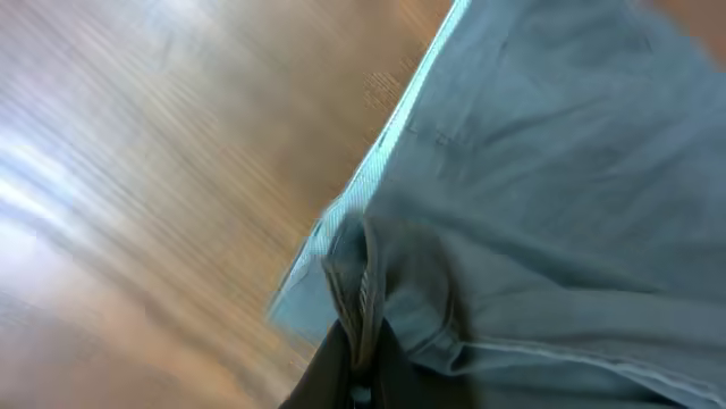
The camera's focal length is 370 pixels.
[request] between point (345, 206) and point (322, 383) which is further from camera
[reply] Point (345, 206) is the farther one.
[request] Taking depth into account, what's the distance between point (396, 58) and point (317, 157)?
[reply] My estimate is 7.8 cm.
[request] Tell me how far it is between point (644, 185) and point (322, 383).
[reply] Roughly 32.0 cm in a straight line.
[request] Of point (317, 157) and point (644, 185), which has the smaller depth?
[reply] Point (317, 157) is the nearer one.
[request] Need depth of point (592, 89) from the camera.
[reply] Looks like 25.3 cm.
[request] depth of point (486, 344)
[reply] It's roughly 25.8 cm from the lens.
